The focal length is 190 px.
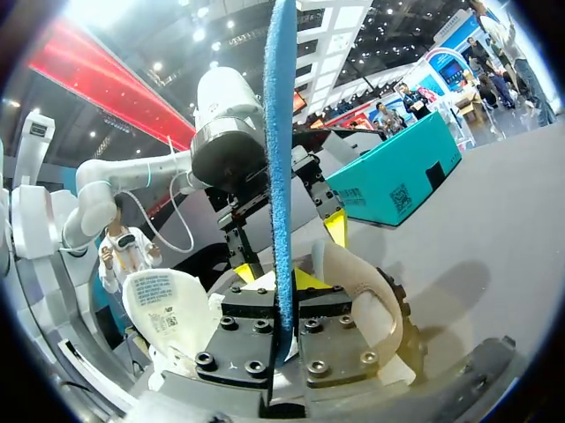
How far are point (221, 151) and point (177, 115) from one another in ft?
19.69

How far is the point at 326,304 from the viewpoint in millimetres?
71

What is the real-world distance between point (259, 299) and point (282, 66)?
0.10 meters

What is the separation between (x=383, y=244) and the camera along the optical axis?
11.18 inches

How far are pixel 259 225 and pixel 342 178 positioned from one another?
224.9 cm

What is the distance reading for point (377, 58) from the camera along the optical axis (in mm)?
5262

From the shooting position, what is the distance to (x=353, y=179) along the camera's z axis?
37.8cm

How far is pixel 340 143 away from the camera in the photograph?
75.8 cm

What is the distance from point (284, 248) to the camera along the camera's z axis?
0.07 metres

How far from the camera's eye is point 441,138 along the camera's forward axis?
0.31 meters

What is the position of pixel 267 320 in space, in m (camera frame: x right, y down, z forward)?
(-0.008, 0.048, 0.066)

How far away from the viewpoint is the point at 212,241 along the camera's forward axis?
254.1 centimetres

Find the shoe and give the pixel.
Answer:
[169, 310]

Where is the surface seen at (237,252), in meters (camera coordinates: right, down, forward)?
(-0.052, 0.053, 0.192)

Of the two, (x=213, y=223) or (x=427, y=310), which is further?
(x=213, y=223)

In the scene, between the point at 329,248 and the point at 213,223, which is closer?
the point at 329,248

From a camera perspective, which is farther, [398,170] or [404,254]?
[398,170]

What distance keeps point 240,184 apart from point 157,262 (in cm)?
134.4
